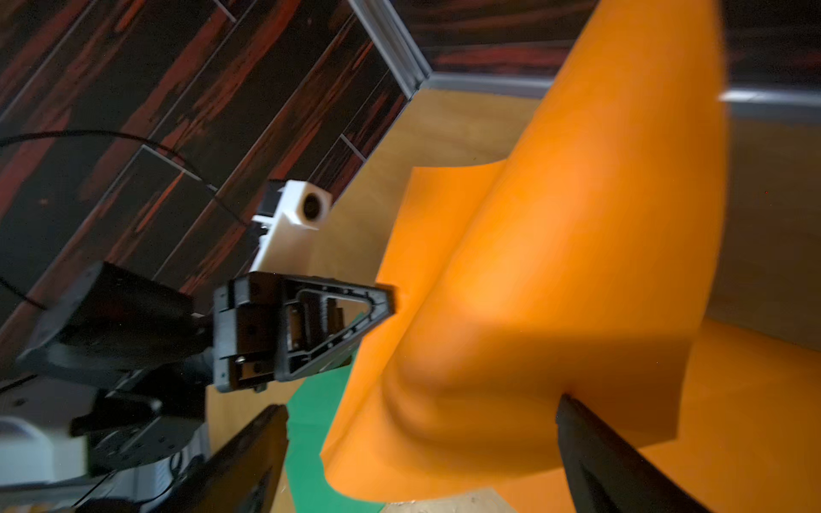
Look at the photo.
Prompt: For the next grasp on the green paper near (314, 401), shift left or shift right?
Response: Left, I think.

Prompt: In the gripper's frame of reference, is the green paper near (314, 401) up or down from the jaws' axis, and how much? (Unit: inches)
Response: It's 10.0 in down in the gripper's frame.

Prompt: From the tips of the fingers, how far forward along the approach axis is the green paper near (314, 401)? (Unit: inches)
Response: 8.0 in or so.

